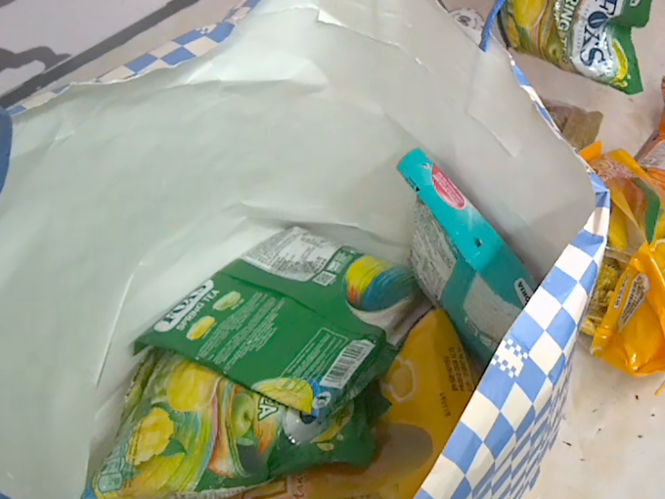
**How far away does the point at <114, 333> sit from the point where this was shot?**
Its depth is about 496 mm.

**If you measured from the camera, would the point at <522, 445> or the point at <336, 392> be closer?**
Pretty sure it's the point at <522, 445>.

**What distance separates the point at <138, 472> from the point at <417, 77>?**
~254 mm

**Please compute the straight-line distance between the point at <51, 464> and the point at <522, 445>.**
My estimate is 261 mm.

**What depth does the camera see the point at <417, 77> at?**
374 mm or so.

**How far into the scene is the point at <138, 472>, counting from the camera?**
The point at <138, 472> sits about 432 mm away.

